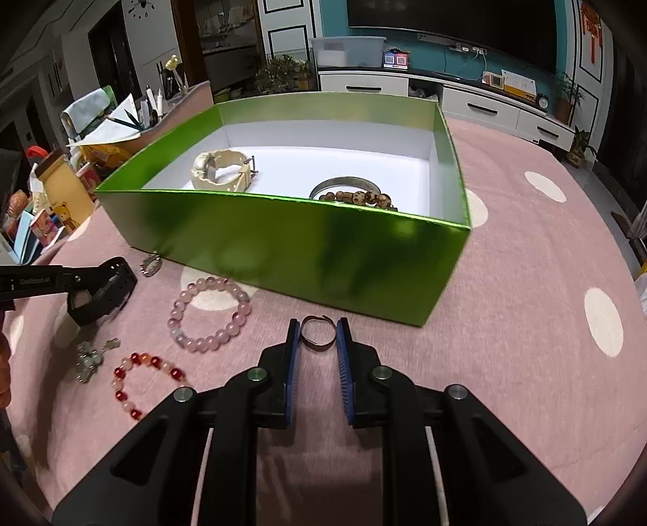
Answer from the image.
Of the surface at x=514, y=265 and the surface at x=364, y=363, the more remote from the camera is the surface at x=514, y=265.
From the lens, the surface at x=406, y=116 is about 21.5 centimeters away.
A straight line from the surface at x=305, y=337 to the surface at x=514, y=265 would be 16.2 centimeters long.
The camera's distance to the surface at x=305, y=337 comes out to 13.2 centimeters.
